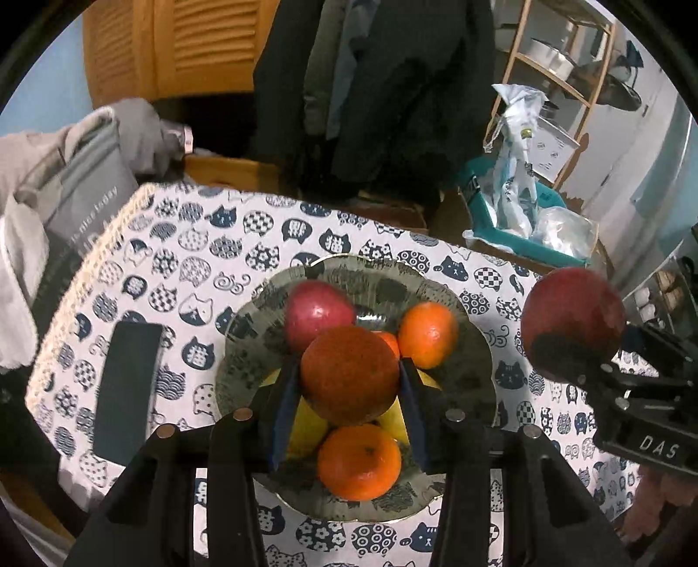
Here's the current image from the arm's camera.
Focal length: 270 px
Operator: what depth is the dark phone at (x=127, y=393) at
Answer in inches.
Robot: roughly 7.3 inches
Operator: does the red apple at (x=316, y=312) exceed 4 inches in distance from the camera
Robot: yes
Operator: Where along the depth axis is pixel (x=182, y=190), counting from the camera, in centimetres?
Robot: roughly 32.4 centimetres
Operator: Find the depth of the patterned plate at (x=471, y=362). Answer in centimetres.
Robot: roughly 23.7 centimetres
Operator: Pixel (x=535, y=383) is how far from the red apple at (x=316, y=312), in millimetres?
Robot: roughly 267 millimetres
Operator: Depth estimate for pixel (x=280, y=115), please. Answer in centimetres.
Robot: roughly 42.5 centimetres
